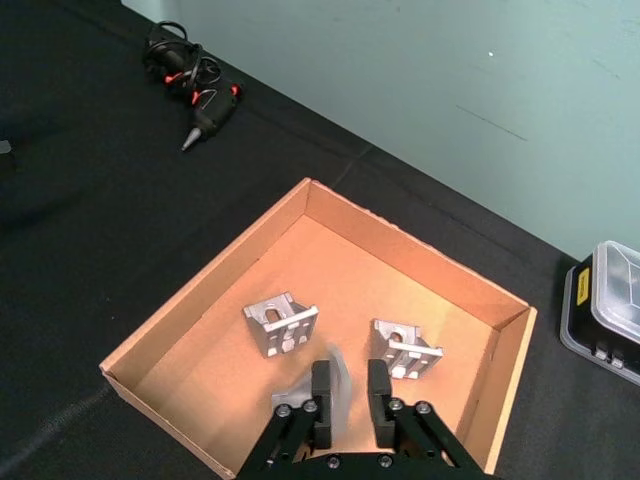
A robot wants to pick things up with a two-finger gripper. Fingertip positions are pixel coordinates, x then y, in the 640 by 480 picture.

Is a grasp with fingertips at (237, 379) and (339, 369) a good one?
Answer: No

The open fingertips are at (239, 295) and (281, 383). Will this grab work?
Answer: No

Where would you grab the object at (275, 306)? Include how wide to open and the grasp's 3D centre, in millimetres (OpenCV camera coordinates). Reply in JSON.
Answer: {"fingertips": [[224, 350], [326, 307]], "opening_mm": 76, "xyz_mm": [-27, 58, 261]}

